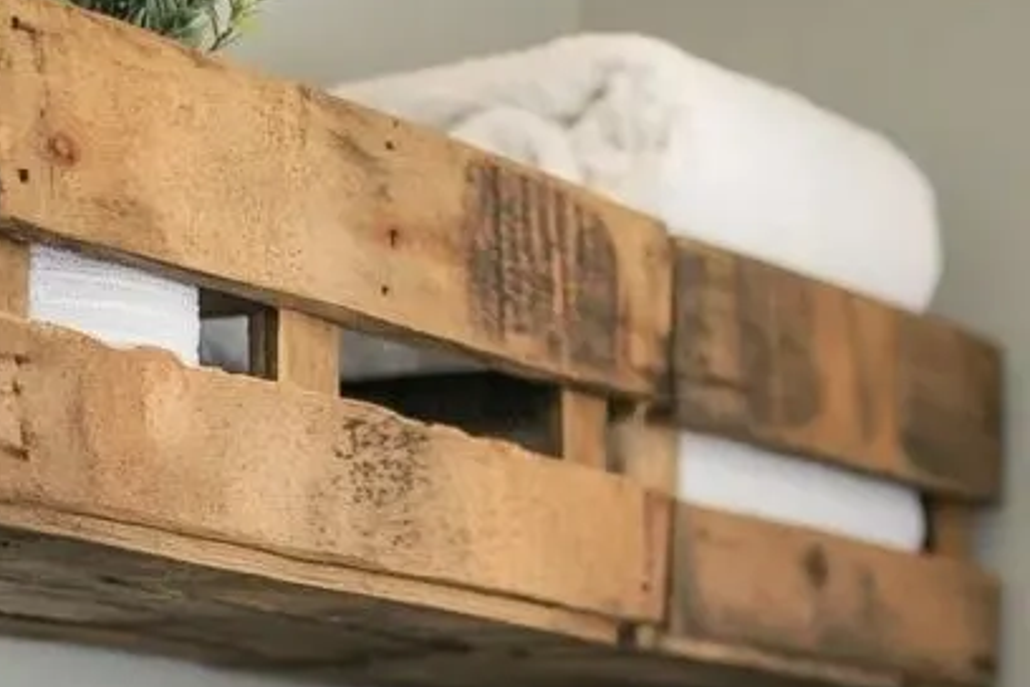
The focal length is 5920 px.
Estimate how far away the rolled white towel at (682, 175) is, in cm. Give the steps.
Endpoints: (356, 81), (925, 310)
True span ≈ 25.6 cm
Span in the image = √((925 - 356)² + (310 - 81)²) = 613 px
Depth = focal length × true span / span in the image = 5920 × 25.6 / 613 = 247.2 cm
